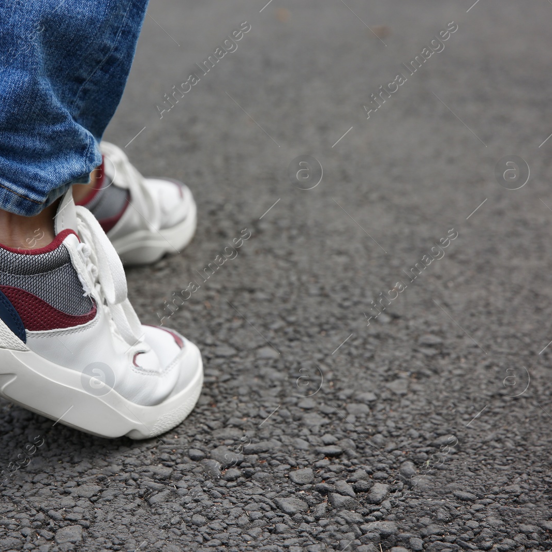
sensor-to-white sneaker at (x=12, y=310) distance = 61 centimetres
the gray mesh panel at (x=12, y=265) z distance from camera = 61 centimetres
viewer distance to the white shoelace at (x=106, y=277) = 66 centimetres
